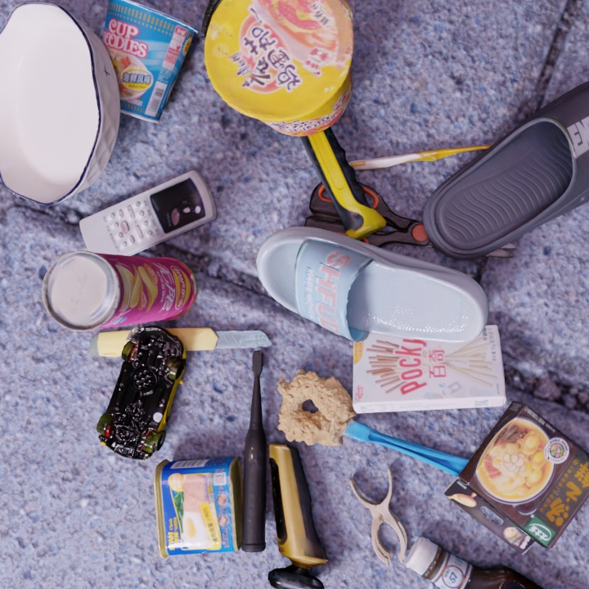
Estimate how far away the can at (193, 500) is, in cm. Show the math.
Edge pixels: (198, 459), (198, 553)
Actual span across the view ≈ 10.2 cm
Span in pixels = 553 − 459 = 94 px
Focal length ≈ 750 px
Distance = focal length × actual span ÷ span in pixels = 750 × 10.2 ÷ 94 = 81.4 cm
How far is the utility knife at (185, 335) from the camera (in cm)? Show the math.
Edge pixels: (89, 344), (267, 336)
Actual span across the view ≈ 19.7 cm
Span in pixels = √((267 − 89)² + (344 − 336)²) = 178 px
Distance = focal length × actual span ÷ span in pixels = 750 × 19.7 ÷ 178 = 83.0 cm
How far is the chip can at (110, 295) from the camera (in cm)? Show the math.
Edge pixels: (42, 290), (197, 290)
Actual span across the view ≈ 15.1 cm
Span in pixels = 197 − 42 = 155 px
Distance = focal length × actual span ÷ span in pixels = 750 × 15.1 ÷ 155 = 73.1 cm
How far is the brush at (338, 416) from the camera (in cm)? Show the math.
Edge pixels: (279, 418), (468, 459)
Actual span across the view ≈ 20.8 cm
Span in pixels = √((468 − 279)² + (459 − 418)²) = 193 px
Distance = focal length × actual span ÷ span in pixels = 750 × 20.8 ÷ 193 = 80.8 cm
